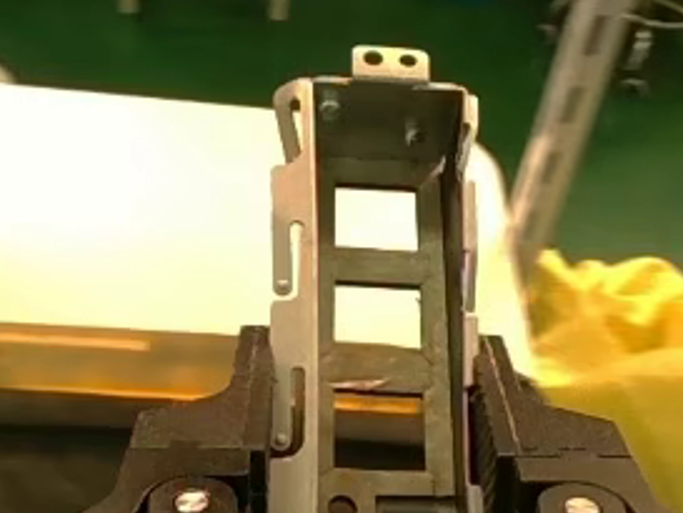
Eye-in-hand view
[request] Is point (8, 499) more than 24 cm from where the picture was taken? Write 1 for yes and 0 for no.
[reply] 1
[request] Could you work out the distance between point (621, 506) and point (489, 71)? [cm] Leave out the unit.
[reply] 223.0
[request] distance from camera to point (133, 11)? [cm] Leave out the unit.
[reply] 223.0
